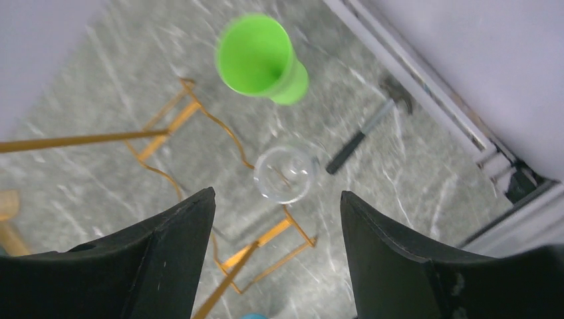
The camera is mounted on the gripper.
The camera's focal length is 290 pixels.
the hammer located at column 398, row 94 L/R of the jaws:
Right.
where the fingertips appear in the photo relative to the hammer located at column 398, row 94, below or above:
Below.
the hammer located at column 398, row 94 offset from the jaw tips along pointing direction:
26.8 cm.
